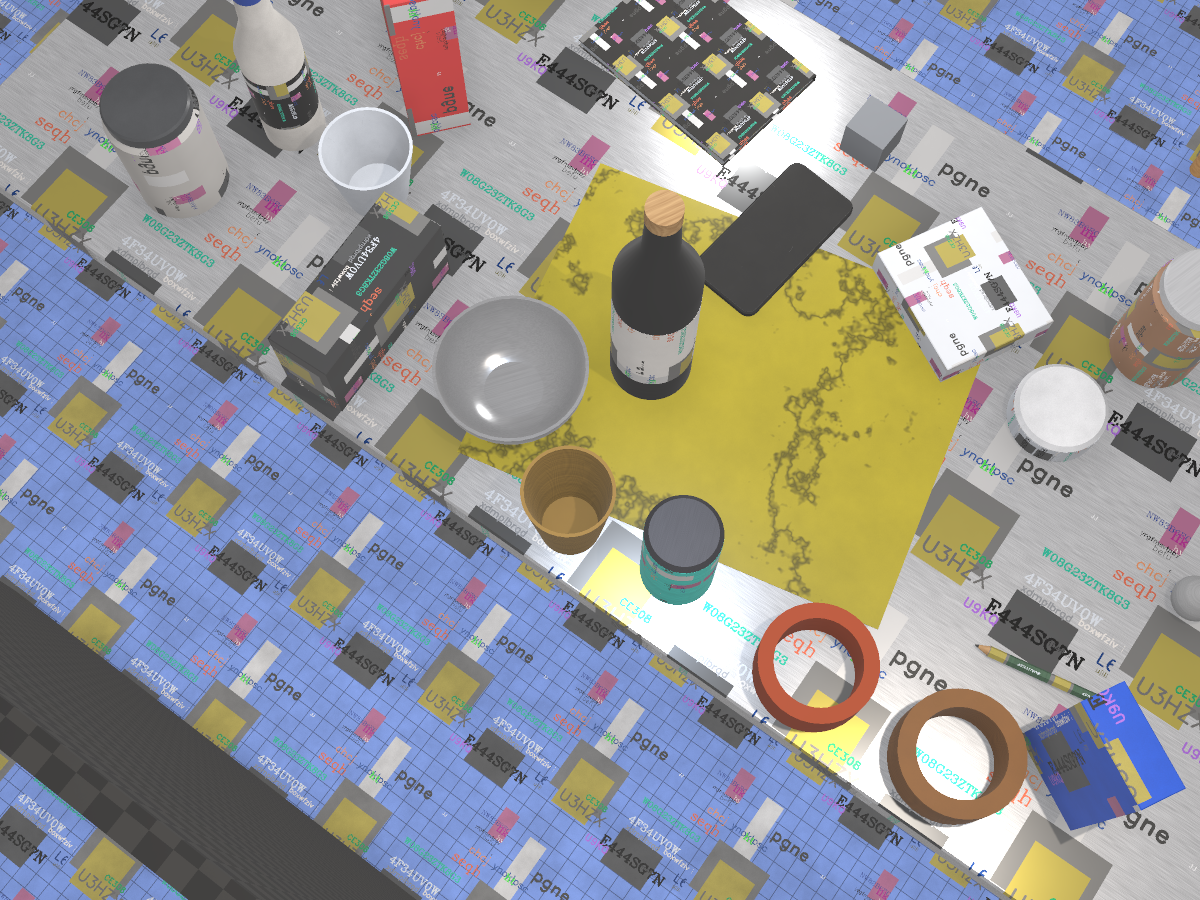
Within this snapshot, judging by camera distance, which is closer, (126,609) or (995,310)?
(995,310)

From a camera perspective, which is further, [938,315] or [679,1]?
[679,1]

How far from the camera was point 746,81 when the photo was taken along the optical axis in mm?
1490

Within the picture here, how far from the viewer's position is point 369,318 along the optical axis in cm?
131.9

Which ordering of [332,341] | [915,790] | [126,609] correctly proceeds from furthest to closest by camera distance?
[126,609], [332,341], [915,790]

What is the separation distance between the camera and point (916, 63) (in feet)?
8.067

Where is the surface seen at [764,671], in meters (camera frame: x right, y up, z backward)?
(0.138, -0.185, -1.262)

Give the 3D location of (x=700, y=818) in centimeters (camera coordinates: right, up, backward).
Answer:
(13.8, -50.5, -206.9)

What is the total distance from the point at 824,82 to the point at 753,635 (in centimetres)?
56.5

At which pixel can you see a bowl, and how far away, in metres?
(510, 369), 1.396 metres

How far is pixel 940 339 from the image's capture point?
137.7 cm

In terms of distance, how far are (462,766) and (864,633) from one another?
37.79 inches

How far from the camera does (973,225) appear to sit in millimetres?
1415

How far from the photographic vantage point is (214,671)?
213.3 cm

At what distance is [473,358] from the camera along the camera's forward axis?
1.390 meters

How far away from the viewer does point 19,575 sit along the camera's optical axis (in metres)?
2.177

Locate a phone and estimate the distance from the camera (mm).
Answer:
(773, 238), 1436 mm

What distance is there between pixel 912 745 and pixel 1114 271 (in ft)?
1.679

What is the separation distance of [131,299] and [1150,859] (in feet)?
5.531
